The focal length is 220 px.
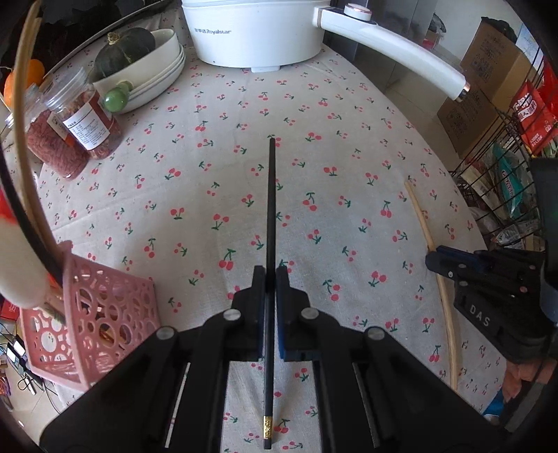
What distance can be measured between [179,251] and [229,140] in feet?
0.399

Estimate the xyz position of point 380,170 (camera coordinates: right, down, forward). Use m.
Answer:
(0.115, -0.050, 0.198)

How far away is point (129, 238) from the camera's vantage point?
0.568ft

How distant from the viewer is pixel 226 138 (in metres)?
0.212

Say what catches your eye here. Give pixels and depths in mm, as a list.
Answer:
- black chopstick [270,209]: 136 mm
- tablecloth [209,181]: 194 mm

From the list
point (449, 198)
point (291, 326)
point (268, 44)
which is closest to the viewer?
point (291, 326)

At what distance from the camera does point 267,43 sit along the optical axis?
20.7 centimetres

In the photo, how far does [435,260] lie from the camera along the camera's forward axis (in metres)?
0.147

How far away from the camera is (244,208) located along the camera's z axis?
18.4 centimetres

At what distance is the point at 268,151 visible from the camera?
8.11 inches

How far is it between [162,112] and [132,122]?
48 millimetres

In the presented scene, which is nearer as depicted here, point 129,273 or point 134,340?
point 134,340

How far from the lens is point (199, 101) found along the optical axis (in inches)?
9.28

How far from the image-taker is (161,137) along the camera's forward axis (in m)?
0.216

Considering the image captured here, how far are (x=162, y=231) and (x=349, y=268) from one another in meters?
0.165

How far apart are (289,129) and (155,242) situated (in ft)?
0.581

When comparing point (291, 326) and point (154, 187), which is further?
point (154, 187)

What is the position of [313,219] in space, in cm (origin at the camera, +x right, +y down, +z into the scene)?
(3.7, 0.0, 18.0)
